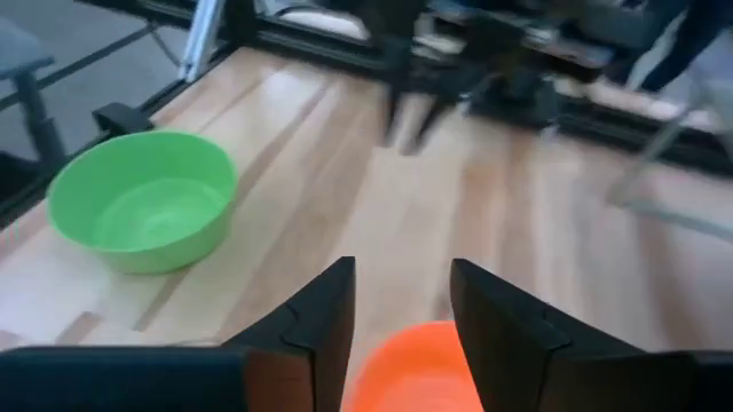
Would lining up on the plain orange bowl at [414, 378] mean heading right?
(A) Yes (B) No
A
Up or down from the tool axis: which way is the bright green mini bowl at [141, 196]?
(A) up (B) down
B
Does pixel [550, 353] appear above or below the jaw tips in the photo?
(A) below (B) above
A
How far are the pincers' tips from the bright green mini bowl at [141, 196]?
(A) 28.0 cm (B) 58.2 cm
A
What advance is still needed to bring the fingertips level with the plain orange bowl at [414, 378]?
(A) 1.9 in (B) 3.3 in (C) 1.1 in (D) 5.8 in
B
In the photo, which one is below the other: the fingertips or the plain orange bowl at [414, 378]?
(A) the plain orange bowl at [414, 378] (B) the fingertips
A
